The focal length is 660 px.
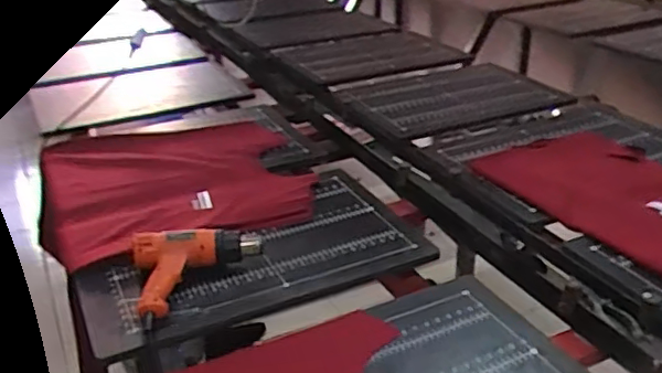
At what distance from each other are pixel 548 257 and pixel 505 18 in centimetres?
164.4

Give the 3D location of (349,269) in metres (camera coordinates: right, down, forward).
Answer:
(0.031, 0.141, 1.120)

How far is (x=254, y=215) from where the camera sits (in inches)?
49.17

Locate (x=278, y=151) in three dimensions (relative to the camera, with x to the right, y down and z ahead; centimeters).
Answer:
(-11.7, -7.7, 147.7)

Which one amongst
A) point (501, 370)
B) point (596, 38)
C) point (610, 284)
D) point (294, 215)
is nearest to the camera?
point (501, 370)

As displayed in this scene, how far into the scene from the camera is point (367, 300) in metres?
1.041

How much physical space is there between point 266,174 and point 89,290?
1.551 ft

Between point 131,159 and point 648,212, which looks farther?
point 131,159

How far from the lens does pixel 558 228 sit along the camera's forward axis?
1256mm

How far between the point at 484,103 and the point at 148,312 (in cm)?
114.0

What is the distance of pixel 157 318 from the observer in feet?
3.225

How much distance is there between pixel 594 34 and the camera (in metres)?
2.273

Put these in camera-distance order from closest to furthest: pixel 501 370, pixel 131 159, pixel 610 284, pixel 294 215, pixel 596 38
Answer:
pixel 501 370 → pixel 610 284 → pixel 294 215 → pixel 131 159 → pixel 596 38

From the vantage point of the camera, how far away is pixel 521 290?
1.039 metres

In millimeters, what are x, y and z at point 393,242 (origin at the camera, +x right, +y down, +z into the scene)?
(110, 98, 1165)

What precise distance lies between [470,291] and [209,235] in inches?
17.01

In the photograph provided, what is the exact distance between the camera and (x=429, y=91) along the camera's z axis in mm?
1838

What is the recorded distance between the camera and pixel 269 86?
6.708ft

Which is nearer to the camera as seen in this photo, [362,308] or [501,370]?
[501,370]

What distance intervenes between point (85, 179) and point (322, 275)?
60.6 centimetres

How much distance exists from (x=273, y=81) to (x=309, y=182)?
776mm

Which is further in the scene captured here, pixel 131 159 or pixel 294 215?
pixel 131 159

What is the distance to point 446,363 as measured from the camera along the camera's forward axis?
910 mm
